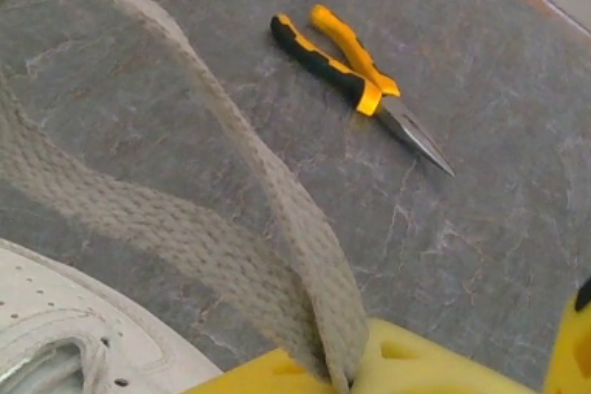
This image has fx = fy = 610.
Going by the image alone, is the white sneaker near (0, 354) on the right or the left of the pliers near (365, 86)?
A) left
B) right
A

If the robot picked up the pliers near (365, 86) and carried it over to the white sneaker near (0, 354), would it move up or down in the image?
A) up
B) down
B

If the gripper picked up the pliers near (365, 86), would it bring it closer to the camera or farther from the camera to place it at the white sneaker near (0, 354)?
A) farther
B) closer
B

